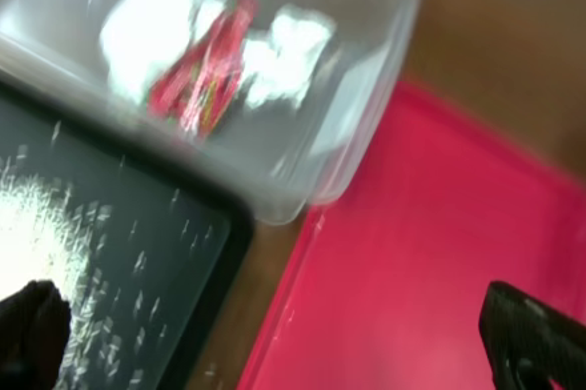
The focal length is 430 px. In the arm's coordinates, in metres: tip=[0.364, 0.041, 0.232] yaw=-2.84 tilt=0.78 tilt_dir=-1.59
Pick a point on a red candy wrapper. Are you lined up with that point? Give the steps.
Red candy wrapper: at (192, 92)
Going straight down, the gripper lands at: (177, 282)
Offset right in the image ≈ 0.000 m
Offset up in the image ≈ 0.138 m
Image right, in the arm's axes = (cos(yaw), sin(yaw)) = (cos(-2.84), sin(-2.84)) = (-0.955, -0.297)
Image up, in the arm's axes = (-sin(yaw), cos(yaw)) = (0.297, -0.955)
Move = offset right · image right + offset up · image up = 0.000 · (-0.955, -0.297) + 0.138 · (0.297, -0.955) = (0.041, -0.132) m
Goal = tip + move = (0.364, 0.041) + (0.041, -0.132) = (0.405, -0.091) m
Distance to move = √(0.041² + (-0.132)²) = 0.138 m
Lined up (within 0.02 m)? 0.138 ≥ 0.02, so no
